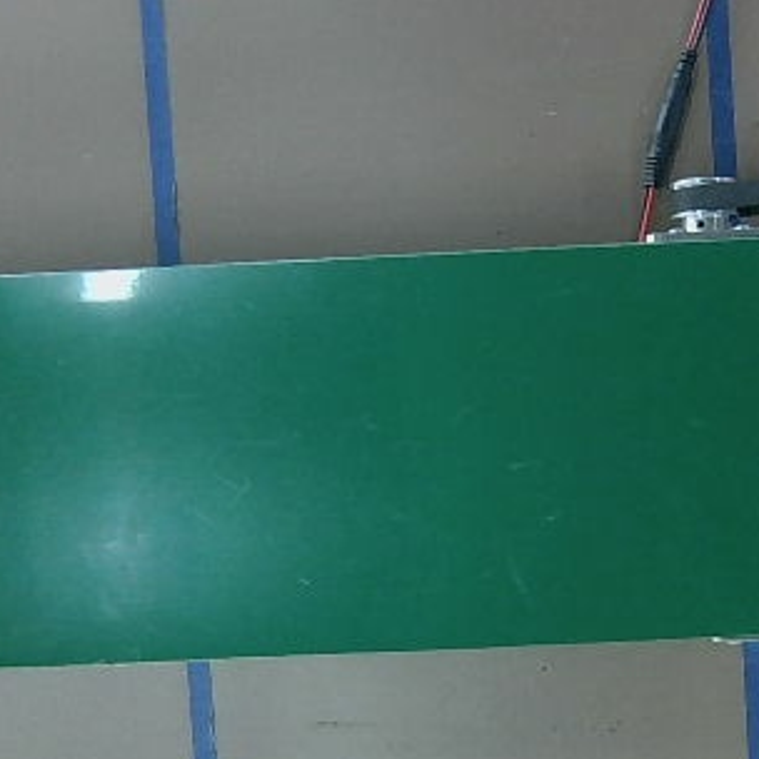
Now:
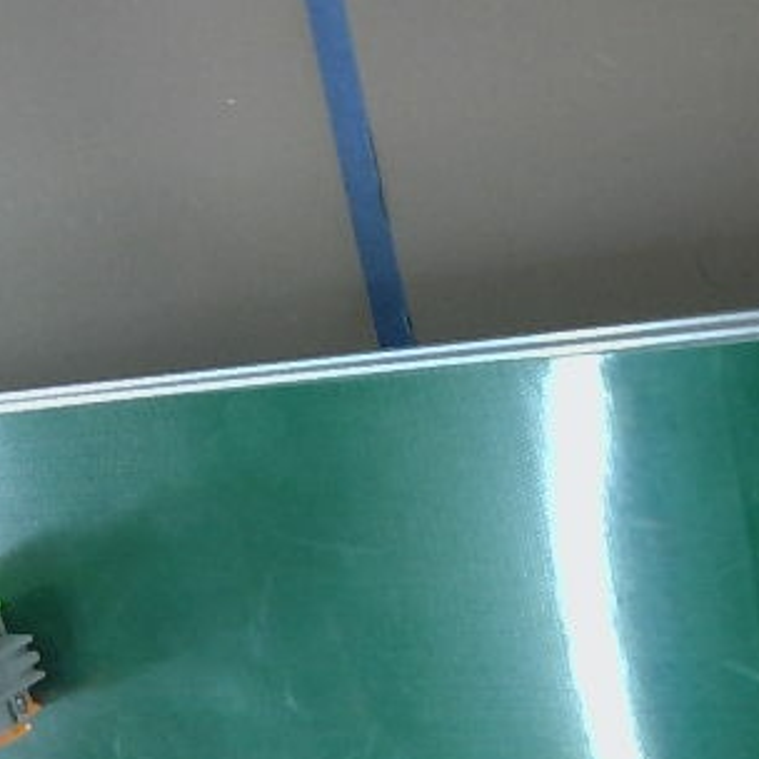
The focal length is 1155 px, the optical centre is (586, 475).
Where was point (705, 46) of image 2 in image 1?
[361, 150]
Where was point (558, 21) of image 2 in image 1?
[280, 129]
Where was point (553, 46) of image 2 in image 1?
[276, 141]
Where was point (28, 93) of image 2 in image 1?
out of view
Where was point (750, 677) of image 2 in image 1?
[375, 438]
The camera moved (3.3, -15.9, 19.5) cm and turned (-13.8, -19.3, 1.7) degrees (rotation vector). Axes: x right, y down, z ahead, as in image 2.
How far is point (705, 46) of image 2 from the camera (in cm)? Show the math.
In image 1: (361, 150)
Lens distortion: small
Without the rotation = (361, 150) rotated by (13.8, 19.3, -1.7) degrees = (738, -174)
Disparity in y = -174 - 46 = -220 px
Pixels from centre = -174 - 475 = -649 px
Depth = (focal length × move down - pixels from centre × move ahead) / disparity = (1155 × (-15.9) - (-649) × 19.5) / (-220) = (-18364.5 - (-12655.5)) / (-220) = -5709 / (-220) = 25.9 cm
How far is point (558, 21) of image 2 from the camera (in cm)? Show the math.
In image 1: (280, 129)
Lens distortion: small
Without the rotation = (280, 129) rotated by (13.8, 19.3, -1.7) degrees = (652, -183)
Disparity in y = -183 - 21 = -204 px
Pixels from centre = -183 - 475 = -658 px
Depth = (focal length × move down - pixels from centre × move ahead) / disparity = (1155 × (-15.9) - (-658) × 19.5) / (-204) = (-18364.5 - (-12831)) / (-204) = -5533.5 / (-204) = 27.1 cm
